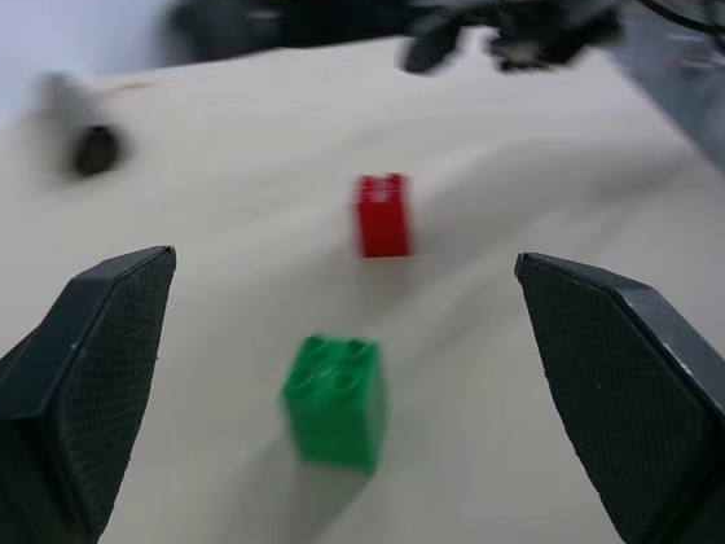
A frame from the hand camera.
the green cube at x=338, y=399 camera distance (inches) ... 7
point-to-point distance the green cube at x=338, y=399–the red cube at x=381, y=216 (inches) ... 6
the red cube at x=381, y=216 overall length (inches) ... 2
